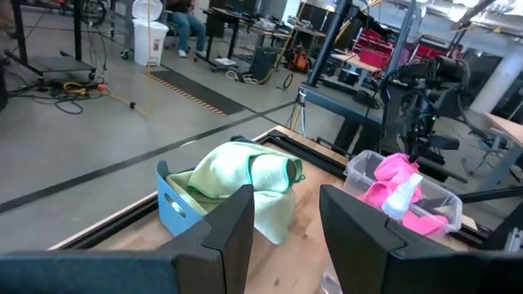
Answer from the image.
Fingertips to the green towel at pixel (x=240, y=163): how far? The gap is 391mm.
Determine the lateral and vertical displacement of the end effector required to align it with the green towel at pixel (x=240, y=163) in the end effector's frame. You'd move 55mm left and 139mm down.
